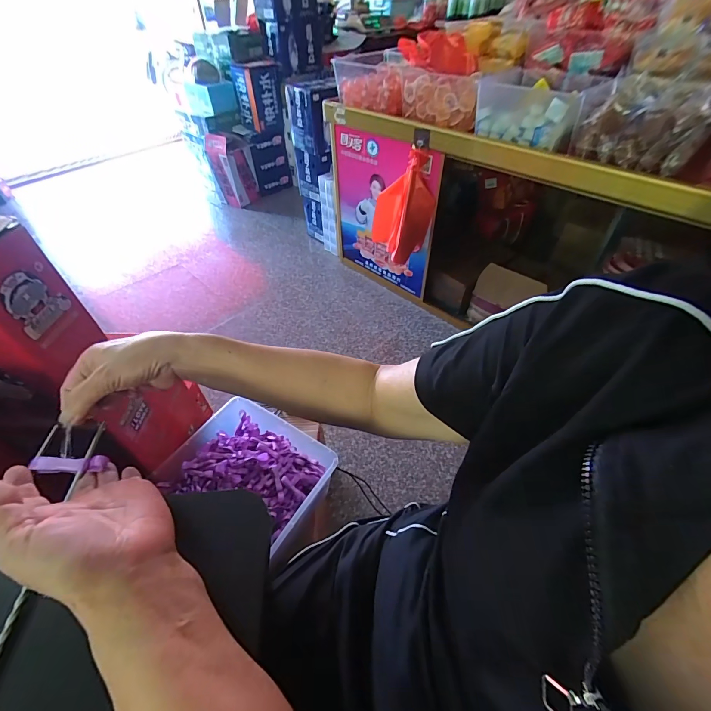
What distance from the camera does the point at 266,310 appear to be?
1.737 meters

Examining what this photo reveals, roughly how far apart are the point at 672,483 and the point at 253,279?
1.990 meters

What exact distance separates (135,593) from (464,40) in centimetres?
172.4

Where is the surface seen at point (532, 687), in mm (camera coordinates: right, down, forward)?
(104, 195, 201)

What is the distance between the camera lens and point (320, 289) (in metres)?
1.847

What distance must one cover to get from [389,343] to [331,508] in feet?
2.508

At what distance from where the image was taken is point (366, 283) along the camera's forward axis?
6.139 ft

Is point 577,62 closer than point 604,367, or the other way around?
point 604,367

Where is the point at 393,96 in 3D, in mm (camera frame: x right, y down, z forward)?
(142, -967, 1278)

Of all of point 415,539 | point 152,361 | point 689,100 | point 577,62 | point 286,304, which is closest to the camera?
point 152,361

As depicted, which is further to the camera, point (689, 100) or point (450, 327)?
point (450, 327)

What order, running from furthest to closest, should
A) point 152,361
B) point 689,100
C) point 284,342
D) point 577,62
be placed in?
point 284,342 → point 577,62 → point 689,100 → point 152,361

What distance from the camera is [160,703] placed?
0.575 feet

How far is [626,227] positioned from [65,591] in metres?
1.913

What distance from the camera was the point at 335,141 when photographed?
1536 millimetres

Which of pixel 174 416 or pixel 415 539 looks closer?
pixel 415 539

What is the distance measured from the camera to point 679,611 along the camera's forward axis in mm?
148

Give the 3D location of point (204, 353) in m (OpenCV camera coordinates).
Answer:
(-0.156, -0.002, 0.353)

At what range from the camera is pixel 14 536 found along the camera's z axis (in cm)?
20.0

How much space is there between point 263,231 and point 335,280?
78.9 cm

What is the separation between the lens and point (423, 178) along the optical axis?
4.309 ft

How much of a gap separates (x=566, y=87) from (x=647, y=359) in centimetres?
137.5

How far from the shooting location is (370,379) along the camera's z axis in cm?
40.1
